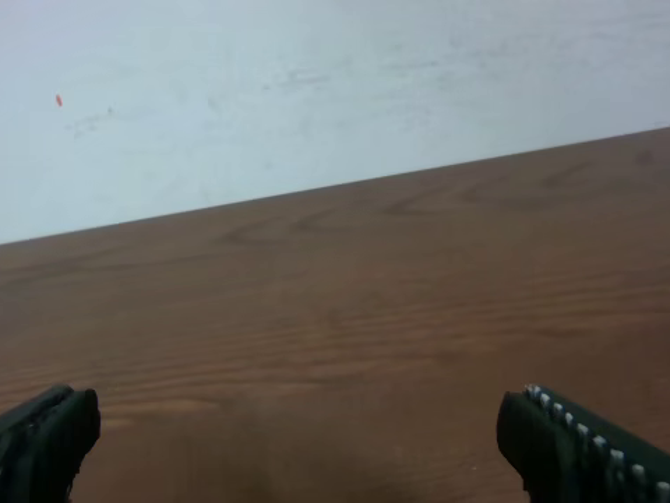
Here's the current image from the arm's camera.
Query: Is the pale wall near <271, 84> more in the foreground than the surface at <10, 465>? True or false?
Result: False.
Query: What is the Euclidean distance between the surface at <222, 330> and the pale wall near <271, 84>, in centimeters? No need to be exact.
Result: 32 cm.
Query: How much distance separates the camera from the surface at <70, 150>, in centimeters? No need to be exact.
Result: 54 cm.
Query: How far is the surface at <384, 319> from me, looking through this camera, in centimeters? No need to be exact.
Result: 38 cm.
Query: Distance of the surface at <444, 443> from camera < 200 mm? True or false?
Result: False.
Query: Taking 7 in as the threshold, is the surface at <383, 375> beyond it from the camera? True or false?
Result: True.
